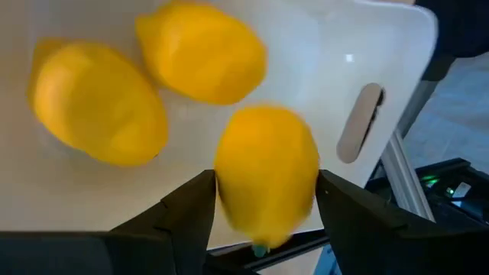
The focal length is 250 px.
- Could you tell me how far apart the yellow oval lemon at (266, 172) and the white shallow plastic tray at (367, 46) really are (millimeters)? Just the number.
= 104
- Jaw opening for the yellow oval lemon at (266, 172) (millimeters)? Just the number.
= 43
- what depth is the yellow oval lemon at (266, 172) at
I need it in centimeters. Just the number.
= 9.6
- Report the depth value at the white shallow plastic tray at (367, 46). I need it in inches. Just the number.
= 5.7
